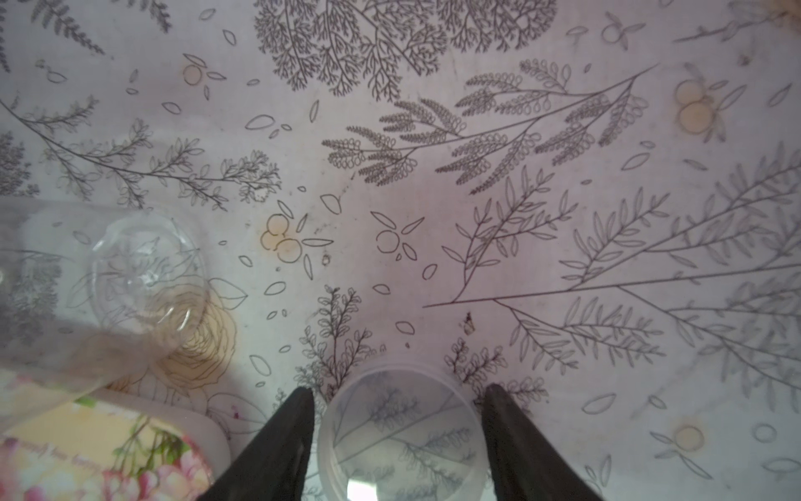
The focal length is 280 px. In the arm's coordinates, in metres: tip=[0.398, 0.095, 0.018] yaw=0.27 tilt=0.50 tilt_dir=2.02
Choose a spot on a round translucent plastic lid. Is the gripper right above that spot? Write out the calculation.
Round translucent plastic lid: pixel (401, 447)
Going straight down, the gripper lands at: (399, 396)
Gap right in the image ~ 0.001 m
Gap up in the image ~ -0.018 m
Image right, in the arm's axes = (cos(yaw), sin(yaw)) = (cos(0.27), sin(0.27)) = (0.964, 0.267)
Image up, in the arm's axes = (-sin(yaw), cos(yaw)) = (-0.267, 0.964)
Move = gap right * image right + gap up * image up = 0.001 * (0.964, 0.267) + (-0.018) * (-0.267, 0.964) = (0.006, -0.017) m
Goal = tip + move = (0.398, 0.095) + (0.006, -0.017) = (0.404, 0.078) m
Distance to move = sqrt(0.006**2 + (-0.017)**2) = 0.018 m
Lined up (within 0.02 m)? 0.018 < 0.02, so yes
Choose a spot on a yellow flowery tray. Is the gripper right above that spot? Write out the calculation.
Yellow flowery tray: pixel (93, 451)
Going straight down, the gripper lands at: (399, 396)
Gap right in the image ~ -0.120 m
Gap up in the image ~ -0.026 m
Image right, in the arm's axes = (cos(yaw), sin(yaw)) = (cos(0.27), sin(0.27)) = (0.964, 0.267)
Image up, in the arm's axes = (-sin(yaw), cos(yaw)) = (-0.267, 0.964)
Move = gap right * image right + gap up * image up = -0.120 * (0.964, 0.267) + (-0.026) * (-0.267, 0.964) = (-0.109, -0.057) m
Goal = tip + move = (0.398, 0.095) + (-0.109, -0.057) = (0.289, 0.038) m
Distance to move = sqrt((-0.109)**2 + (-0.057)**2) = 0.123 m
Lined up (within 0.02 m)? 0.123 >= 0.02, so no
